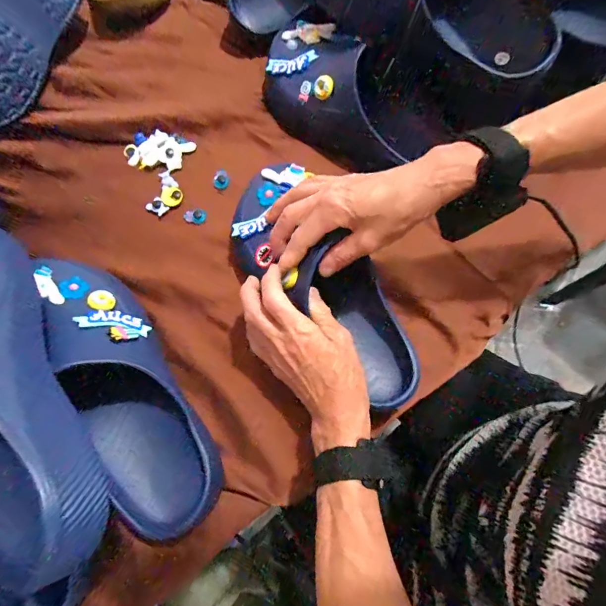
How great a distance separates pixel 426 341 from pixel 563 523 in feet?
0.766

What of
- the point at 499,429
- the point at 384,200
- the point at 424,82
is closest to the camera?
the point at 384,200

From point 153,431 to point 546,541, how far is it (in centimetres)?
31.3

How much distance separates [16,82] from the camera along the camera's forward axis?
0.480 metres

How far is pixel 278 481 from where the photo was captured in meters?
0.363

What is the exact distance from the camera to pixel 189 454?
14.15 inches

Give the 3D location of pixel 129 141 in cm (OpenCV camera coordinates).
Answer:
(-22.4, -20.6, 48.9)

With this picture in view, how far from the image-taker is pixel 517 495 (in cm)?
24.7

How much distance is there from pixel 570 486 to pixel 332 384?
163 mm

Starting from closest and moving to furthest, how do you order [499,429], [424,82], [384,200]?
1. [384,200]
2. [499,429]
3. [424,82]

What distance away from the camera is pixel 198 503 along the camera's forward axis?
0.338 m

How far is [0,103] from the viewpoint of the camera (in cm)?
47.4

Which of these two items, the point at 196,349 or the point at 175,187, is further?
the point at 175,187

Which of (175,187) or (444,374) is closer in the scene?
(444,374)

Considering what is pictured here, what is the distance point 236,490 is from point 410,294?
0.269 meters

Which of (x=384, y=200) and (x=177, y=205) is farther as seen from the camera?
(x=177, y=205)

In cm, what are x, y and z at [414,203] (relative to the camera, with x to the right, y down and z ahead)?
(8.6, -7.6, 29.8)

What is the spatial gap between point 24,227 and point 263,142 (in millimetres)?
306

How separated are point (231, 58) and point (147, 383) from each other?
453 millimetres

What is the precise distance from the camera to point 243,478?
1.182 feet

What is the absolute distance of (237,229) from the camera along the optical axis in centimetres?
39.9

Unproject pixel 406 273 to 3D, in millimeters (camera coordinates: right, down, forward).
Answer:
(116, -33, 433)

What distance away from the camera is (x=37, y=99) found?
1.637 feet
